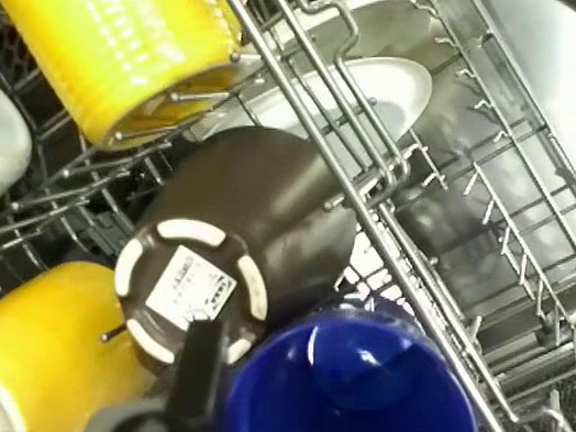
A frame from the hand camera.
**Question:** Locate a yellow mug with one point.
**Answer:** (109, 4)

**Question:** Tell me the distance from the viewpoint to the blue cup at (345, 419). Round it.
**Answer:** 16 in.

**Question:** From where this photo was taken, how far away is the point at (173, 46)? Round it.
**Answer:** 13 in.

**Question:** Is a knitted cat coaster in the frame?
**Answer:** Nope.

